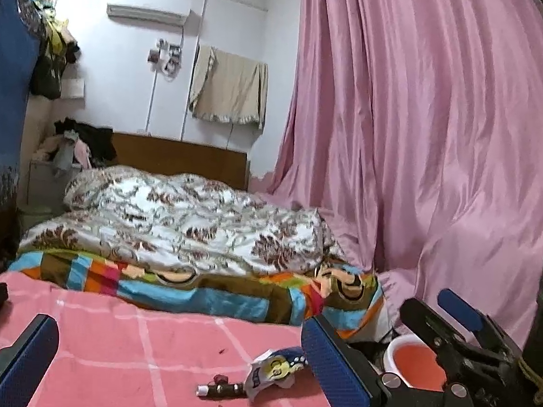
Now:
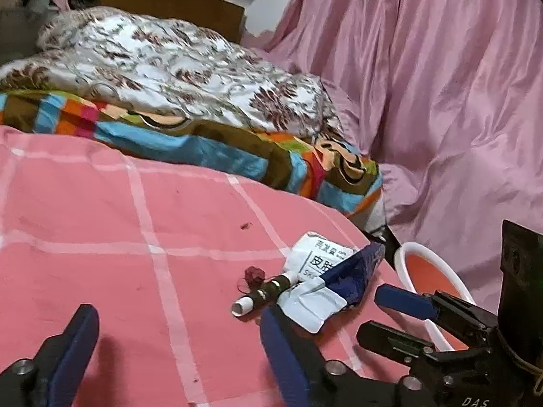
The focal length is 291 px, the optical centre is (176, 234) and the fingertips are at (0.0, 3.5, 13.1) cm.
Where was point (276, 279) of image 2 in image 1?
[239, 384]
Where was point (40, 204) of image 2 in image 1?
[77, 337]
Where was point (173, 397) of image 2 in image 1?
out of view
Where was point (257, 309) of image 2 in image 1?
[220, 399]
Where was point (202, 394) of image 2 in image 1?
out of view
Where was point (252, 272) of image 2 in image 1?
[217, 377]
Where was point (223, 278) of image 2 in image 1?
[198, 383]
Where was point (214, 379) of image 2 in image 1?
out of view
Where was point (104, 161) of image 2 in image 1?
[121, 312]
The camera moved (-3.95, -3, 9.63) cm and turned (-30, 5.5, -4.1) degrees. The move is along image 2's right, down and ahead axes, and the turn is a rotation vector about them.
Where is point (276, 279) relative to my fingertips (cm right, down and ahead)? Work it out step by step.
Same point in image 1: (239, 384)
Lens distortion: significant, but it mostly cancels in the depth
With the camera's turn undone = (239, 384) rotated by (30, -5.5, 4.1) degrees = (200, 222)
Shift in x = 200 - 276 = -76 px
Pixels from centre = 200 - 176 = 24 px
Depth = (focal length * move right - pixels from centre * move ahead) / shift = (291 * (-3.95) - 24 * 9.63) / (-76) = (-1149.45 - 231.12) / (-76) = -1380.57 / (-76) = 18.2 cm
Right of the camera: about 6.6 cm
Down from the camera: about 3.0 cm
From the fingertips = (right, down, depth) - fingertips = (6.6, 3.0, 18.2) - (0.0, 3.5, 13.1) = (6.6, -0.5, 5.1) cm
Between the fingers? no
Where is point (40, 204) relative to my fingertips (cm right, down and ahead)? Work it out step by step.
Same point in image 1: (77, 337)
Lens distortion: too large to triangulate
Estimated depth: about 18.0 cm
Right of the camera: about -9.2 cm
Down from the camera: about -2.0 cm
From the fingertips = (right, down, depth) - fingertips = (-9.2, -2.0, 18.0) - (0.0, 3.5, 13.1) = (-9.2, -5.5, 4.9) cm
Between the fingers? no
